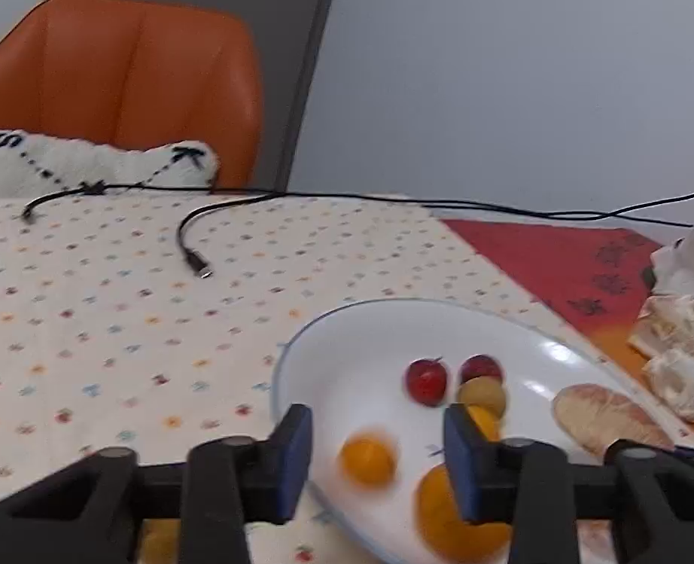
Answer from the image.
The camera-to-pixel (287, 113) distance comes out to 179.1 centimeters.
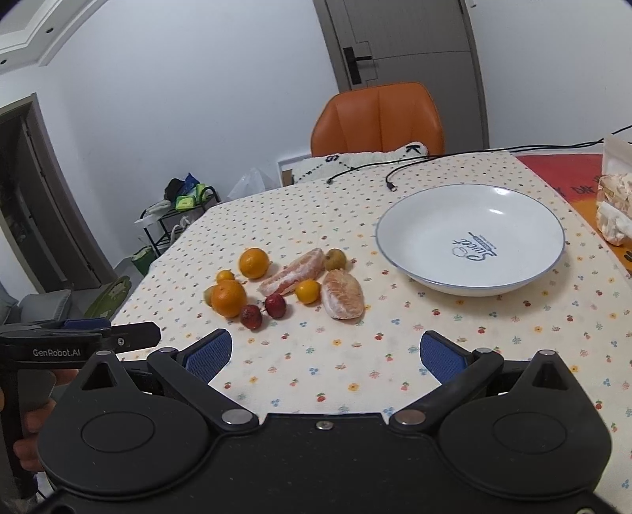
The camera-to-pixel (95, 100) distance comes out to 154.4 centimeters.
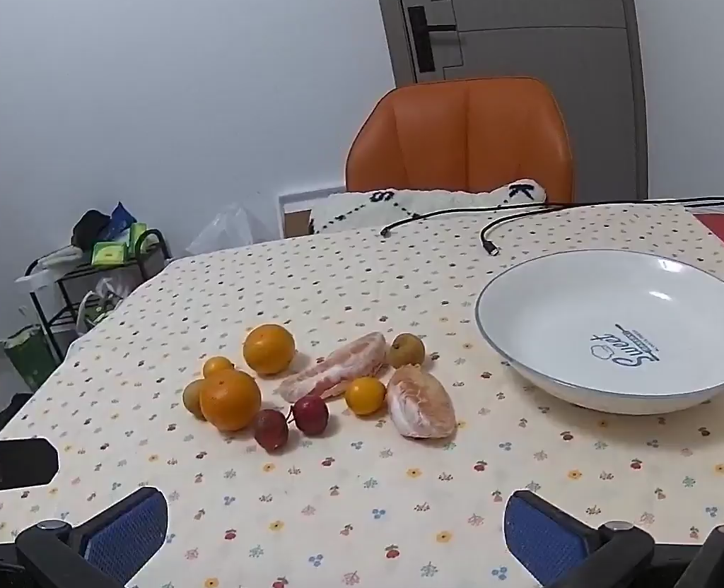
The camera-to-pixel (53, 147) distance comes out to 189.8 centimeters.
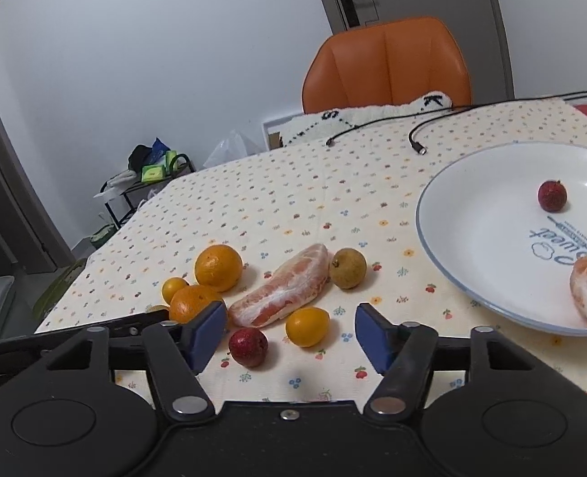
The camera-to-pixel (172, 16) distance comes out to 143.7 centimeters.
